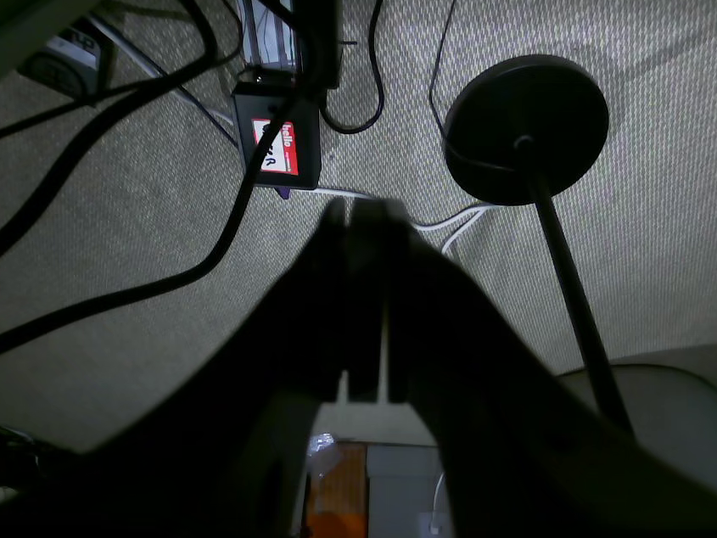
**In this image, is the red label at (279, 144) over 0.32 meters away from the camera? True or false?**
true

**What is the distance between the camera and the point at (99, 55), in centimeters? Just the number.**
57.2

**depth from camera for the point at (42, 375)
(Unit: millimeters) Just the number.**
1191

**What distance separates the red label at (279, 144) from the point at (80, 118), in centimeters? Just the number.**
30.7

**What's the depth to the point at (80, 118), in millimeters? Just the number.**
646

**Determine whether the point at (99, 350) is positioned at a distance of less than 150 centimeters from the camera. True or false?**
true

